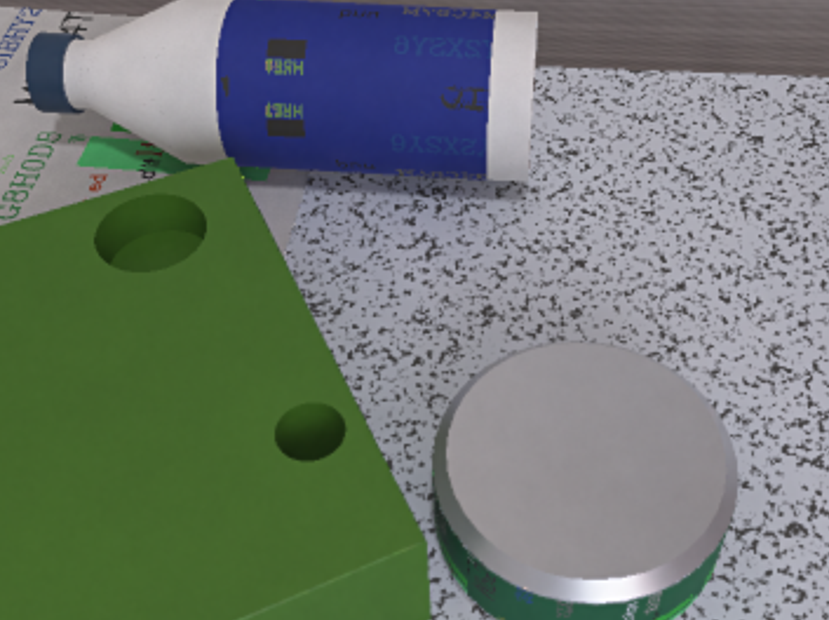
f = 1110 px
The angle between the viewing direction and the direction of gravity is 41°.
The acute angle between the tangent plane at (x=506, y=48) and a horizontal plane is 18°.
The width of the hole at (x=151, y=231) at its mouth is 3.4 centimeters.
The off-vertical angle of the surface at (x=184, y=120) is 11°.
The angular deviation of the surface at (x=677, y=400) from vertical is 89°.
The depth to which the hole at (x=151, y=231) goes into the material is 1.7 centimeters.
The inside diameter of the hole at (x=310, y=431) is 1.9 centimeters.
